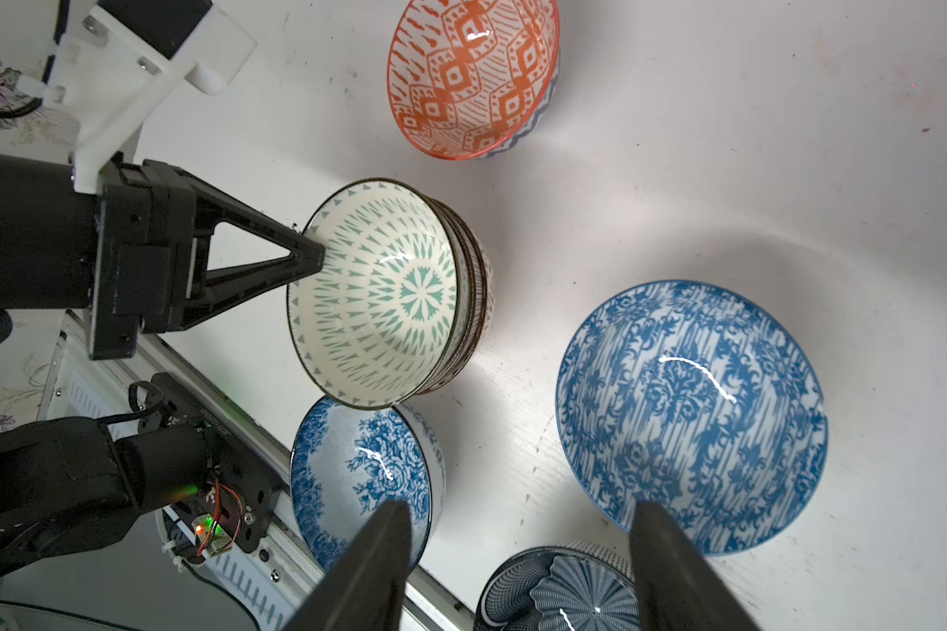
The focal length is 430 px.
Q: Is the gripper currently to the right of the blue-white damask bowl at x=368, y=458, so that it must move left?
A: Yes
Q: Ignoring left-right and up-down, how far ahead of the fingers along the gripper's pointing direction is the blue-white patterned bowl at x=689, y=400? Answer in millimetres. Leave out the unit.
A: 127
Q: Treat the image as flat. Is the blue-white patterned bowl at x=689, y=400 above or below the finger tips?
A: Above
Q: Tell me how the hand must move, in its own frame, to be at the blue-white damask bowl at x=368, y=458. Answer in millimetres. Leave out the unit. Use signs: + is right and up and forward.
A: (-108, -170, 171)
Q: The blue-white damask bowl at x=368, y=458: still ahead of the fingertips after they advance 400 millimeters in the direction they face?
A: No
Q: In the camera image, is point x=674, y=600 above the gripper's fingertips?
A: No
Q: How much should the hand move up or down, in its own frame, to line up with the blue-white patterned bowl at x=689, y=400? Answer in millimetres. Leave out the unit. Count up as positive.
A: -77
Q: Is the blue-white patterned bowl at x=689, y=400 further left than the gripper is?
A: No
